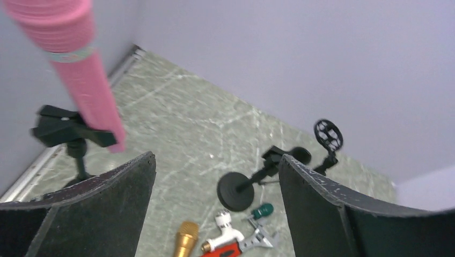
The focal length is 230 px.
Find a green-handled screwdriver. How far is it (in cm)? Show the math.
Location: (264, 211)
Endpoints: (251, 218), (272, 205)
Apparent span = sqrt((272 - 251)^2 + (218 - 205)^2) = 25 px
Real span: about 6.7 cm
Depth = focal length * real span / apparent span = 230 * 6.7 / 25 = 61.6 cm
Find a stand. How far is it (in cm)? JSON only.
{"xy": [62, 128], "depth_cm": 23.3}
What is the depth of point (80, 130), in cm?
24.0
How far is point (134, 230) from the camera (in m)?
0.12
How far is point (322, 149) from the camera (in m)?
0.89
